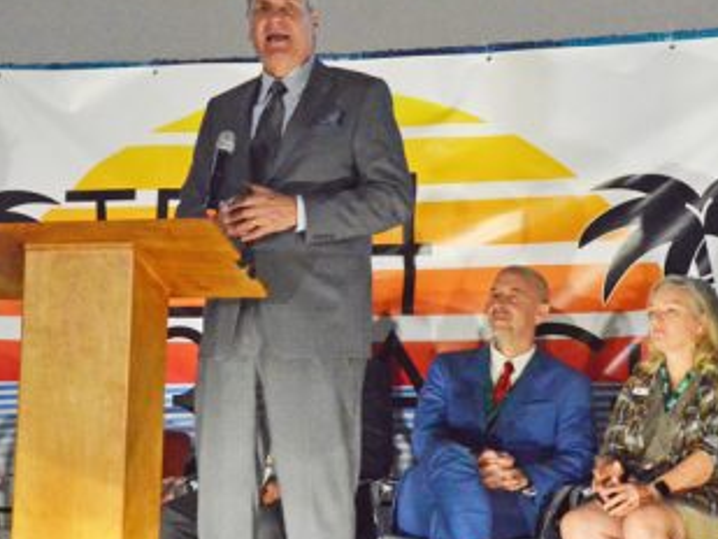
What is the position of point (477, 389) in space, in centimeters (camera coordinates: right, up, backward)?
(34, -34, -562)

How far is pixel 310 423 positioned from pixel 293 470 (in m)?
0.11

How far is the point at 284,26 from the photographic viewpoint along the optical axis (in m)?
4.55

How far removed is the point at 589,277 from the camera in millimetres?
5919

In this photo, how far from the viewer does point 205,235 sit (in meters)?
3.80

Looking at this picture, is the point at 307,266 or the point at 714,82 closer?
the point at 307,266

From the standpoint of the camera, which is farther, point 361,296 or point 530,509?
point 530,509

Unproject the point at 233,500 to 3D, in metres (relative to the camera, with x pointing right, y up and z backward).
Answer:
(-0.28, -0.51, -4.33)

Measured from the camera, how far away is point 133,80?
6395 mm

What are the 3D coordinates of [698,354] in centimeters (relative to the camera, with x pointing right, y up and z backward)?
(91, -23, -527)

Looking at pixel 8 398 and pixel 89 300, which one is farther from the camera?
pixel 8 398

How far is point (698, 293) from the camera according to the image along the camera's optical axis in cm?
531

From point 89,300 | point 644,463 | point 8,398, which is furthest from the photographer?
point 8,398

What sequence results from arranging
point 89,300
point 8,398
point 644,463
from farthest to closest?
1. point 8,398
2. point 644,463
3. point 89,300

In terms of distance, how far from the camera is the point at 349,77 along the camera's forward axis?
4582 mm

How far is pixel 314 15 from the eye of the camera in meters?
4.66

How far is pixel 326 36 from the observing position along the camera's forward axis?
668 cm

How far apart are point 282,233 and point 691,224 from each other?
1845 millimetres

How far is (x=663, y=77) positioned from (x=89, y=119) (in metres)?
1.87

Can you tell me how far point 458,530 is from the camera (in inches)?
205

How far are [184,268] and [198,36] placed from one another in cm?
286

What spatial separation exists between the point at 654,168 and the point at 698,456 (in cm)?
117

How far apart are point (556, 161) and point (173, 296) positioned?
204cm
